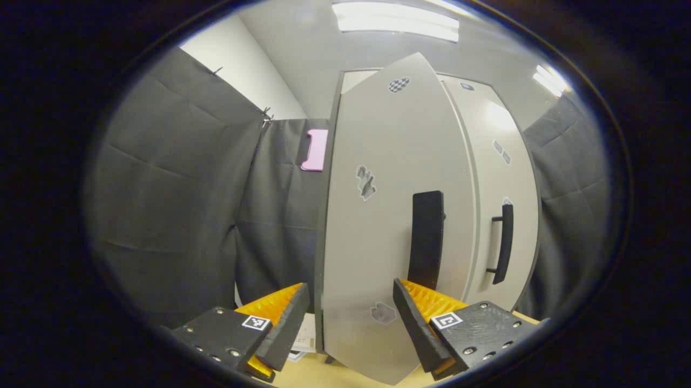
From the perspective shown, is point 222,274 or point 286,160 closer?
point 222,274

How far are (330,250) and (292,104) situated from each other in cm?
258.1

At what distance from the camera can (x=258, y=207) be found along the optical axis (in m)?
0.903

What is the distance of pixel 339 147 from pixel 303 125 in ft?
3.047

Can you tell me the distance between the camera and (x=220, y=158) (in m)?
0.761

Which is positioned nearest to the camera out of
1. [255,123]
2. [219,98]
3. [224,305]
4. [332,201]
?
[332,201]

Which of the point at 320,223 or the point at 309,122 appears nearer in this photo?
the point at 320,223

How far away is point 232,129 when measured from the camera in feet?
2.734

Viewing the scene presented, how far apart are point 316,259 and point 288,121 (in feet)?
3.899

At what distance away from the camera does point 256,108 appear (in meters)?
1.027

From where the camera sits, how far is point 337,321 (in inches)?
10.77

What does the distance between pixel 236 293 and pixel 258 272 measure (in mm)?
247

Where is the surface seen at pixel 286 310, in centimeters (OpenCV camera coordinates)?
(-4.0, 8.6, 8.5)

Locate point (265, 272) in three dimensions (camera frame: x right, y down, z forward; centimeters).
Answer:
(-44.9, 48.4, 80.4)

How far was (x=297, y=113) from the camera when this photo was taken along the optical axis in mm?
2301

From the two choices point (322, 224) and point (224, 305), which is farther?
point (224, 305)

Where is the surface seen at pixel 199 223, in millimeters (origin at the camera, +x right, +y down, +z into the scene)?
(-715, 149, 604)

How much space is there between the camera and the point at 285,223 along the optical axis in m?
0.890

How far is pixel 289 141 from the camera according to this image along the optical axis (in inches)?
42.24

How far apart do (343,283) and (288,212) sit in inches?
27.65

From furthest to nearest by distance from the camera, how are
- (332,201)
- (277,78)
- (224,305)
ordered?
1. (277,78)
2. (224,305)
3. (332,201)

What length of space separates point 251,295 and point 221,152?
3.157 feet

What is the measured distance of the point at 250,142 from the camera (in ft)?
3.255
